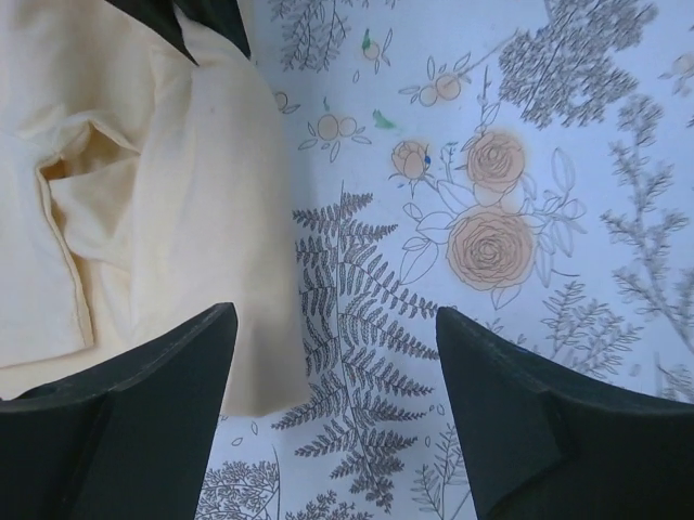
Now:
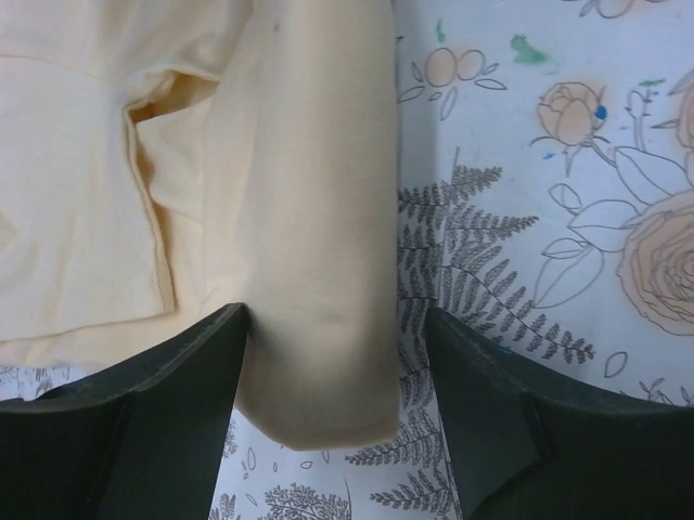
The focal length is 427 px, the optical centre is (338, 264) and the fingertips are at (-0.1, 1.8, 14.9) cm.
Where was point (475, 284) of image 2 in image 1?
[361, 273]
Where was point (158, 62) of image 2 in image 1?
[73, 117]
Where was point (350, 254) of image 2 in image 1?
[277, 259]
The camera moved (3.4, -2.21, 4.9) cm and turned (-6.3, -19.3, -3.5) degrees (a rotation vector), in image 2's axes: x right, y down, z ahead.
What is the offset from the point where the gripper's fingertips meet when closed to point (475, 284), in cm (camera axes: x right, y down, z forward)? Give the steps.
Match in image 1: (361, 273)
Lens distortion: small
With the camera's turn undone = (361, 273) rotated by (6.3, 19.3, 3.5) degrees = (515, 231)
Parallax in y = 231 - 284 = -53 px
Pixels from centre = 231 - 264 = -33 px
Depth = (focal length × move down - pixels from centre × move ahead) / parallax = (427 × (-2.21) - (-33) × 4.9) / (-53) = (-943.67 - (-161.7)) / (-53) = -781.97 / (-53) = 14.8 cm
Right of the camera = (x - centre x) × depth / focal length = (475 - 338) × 14.8 / 427 = 4.7 cm
Down from the camera = (y - centre y) × depth / focal length = (284 - 264) × 14.8 / 427 = 0.7 cm
From the fingertips = (right, down, depth) - fingertips = (4.7, 0.7, 14.8) - (-0.1, 1.8, 14.9) = (4.8, -1.1, -0.1) cm
Between the fingers? maybe
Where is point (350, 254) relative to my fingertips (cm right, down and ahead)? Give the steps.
Match in image 1: (277, 259)
Lens distortion: small
With the camera's turn undone = (277, 259) rotated by (6.3, 19.3, 3.5) degrees = (424, 212)
Parallax in x = 424 - 350 = 74 px
Pixels from centre = 424 - 338 = 86 px
Depth = (focal length × move right - pixels from centre × move ahead) / parallax = (427 × 3.4 - 86 × 4.9) / 74 = (1451.8 - 421.4) / 74 = 1030.4 / 74 = 13.9 cm
Right of the camera = (x - centre x) × depth / focal length = (350 - 338) × 13.9 / 427 = 0.4 cm
Down from the camera = (y - centre y) × depth / focal length = (254 - 264) × 13.9 / 427 = -0.3 cm
From the fingertips = (right, down, depth) - fingertips = (0.4, -0.3, 13.9) - (-0.1, 1.8, 14.9) = (0.5, -2.1, -1.0) cm
Between the fingers? no
